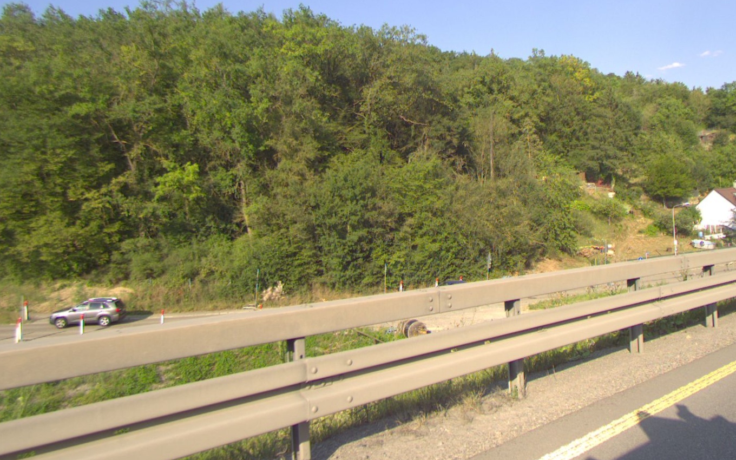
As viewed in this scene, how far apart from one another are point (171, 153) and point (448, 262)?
2583 cm

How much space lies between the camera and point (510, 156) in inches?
2462

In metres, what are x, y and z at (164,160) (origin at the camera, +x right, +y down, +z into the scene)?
(-16.91, -5.61, 45.85)

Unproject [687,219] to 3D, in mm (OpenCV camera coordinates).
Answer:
(44653, -1310, 72423)

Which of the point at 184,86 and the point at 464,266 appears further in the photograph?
the point at 464,266

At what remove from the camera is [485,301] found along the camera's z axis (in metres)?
44.2

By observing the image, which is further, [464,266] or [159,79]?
[159,79]

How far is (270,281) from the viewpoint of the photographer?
44.6m

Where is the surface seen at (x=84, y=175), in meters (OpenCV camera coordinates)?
(-22.81, -4.32, 44.90)

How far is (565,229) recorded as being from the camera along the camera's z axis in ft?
197

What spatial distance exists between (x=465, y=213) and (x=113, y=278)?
30.8 metres

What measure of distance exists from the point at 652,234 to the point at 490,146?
2896 centimetres

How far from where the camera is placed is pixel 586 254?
207ft

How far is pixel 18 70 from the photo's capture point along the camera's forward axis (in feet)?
151

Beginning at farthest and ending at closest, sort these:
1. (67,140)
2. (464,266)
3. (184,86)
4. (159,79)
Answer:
(159,79), (464,266), (184,86), (67,140)

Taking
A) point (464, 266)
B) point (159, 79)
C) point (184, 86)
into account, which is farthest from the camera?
point (159, 79)

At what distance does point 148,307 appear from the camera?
42699 mm

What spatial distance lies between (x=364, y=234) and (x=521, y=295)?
14.6 meters

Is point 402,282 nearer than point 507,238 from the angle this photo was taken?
Yes

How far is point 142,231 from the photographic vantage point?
1999 inches

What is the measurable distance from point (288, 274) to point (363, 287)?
6.67m

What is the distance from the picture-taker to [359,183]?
44701 mm

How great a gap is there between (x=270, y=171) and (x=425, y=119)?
23.1 metres
